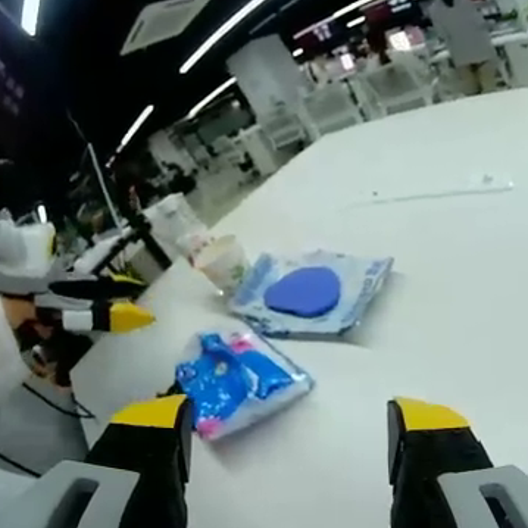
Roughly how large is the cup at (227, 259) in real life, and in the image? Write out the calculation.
Actual span ≈ 6.4 cm
Opposite edges: (209, 279), (241, 245)
Span in the image = √((241 − 209)² + (279 − 245)²) = 47 px
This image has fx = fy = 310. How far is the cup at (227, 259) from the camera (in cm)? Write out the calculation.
Depth = focal length × actual span ÷ span in the image = 310 × 6.4 ÷ 47 = 42.2 cm
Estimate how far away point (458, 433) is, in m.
0.07
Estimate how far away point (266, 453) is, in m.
0.22
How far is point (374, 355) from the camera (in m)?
0.26
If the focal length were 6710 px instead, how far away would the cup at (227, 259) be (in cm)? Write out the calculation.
Depth = focal length × actual span ÷ span in the image = 6710 × 6.4 ÷ 47 = 913.7 cm
